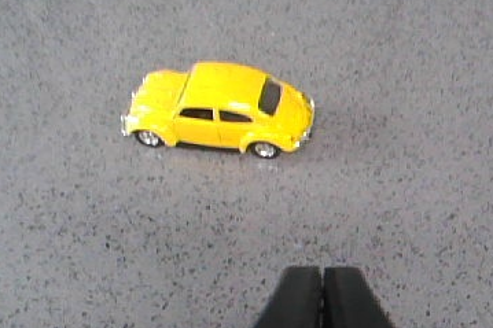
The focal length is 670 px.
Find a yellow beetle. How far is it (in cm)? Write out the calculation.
Position in the image: (223, 106)
Edge pixels: (133, 98), (313, 117)
Apparent span = √((313 - 133)² + (117 - 98)²) = 181 px
True span ≈ 10.4 cm
Distance from the camera = focal length × true span / apparent span = 670 × 10.4 / 181 = 38.5 cm
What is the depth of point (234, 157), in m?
0.390
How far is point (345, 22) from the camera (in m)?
0.460
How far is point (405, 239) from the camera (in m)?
0.350
